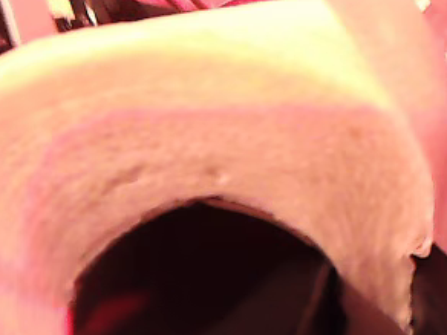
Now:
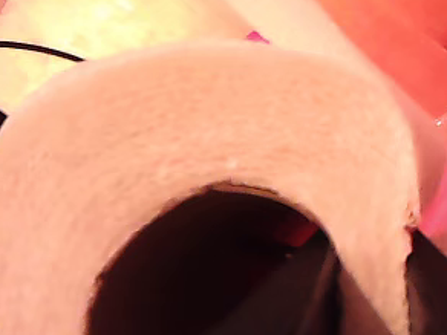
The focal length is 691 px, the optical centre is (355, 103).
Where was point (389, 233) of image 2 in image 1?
moved
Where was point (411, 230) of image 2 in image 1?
moved
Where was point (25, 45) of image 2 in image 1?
hidden
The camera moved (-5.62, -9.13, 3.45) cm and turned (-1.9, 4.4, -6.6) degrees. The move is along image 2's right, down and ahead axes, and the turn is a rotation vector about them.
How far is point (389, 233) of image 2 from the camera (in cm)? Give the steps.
Match in image 1: it moved, so can't triangulate
Estimated depth ≈ 11.3 cm
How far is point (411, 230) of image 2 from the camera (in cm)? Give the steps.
Match in image 1: it moved, so can't triangulate
Estimated depth ≈ 11.6 cm
